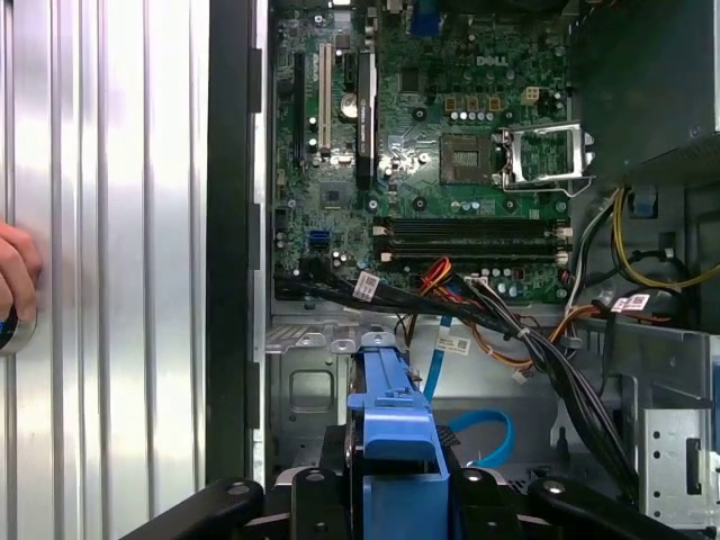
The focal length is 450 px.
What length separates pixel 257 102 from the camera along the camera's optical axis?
21.5cm

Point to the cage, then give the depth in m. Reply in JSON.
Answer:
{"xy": [311, 387], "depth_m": 0.378}

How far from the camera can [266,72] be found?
217mm

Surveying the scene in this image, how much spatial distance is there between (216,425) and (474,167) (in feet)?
0.915

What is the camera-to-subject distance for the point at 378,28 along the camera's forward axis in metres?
0.301

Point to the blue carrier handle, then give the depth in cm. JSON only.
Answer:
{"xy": [394, 444], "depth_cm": 11.3}

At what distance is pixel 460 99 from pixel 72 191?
0.339 m

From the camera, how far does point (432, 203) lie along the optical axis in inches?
14.53

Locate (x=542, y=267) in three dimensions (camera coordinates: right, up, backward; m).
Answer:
(0.154, 0.006, -0.369)

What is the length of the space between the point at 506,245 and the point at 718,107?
160 millimetres

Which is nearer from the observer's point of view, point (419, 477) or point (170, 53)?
point (419, 477)

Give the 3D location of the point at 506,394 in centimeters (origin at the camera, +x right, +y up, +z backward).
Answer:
(12.8, -10.3, -38.3)

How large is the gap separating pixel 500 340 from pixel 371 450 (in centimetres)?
28.9

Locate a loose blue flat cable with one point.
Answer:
(506, 432)

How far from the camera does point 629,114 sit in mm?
302

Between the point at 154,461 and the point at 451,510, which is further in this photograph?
the point at 154,461

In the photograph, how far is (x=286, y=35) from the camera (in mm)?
370

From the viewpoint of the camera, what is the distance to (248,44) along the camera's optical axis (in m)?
0.209

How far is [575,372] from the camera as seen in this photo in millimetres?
292
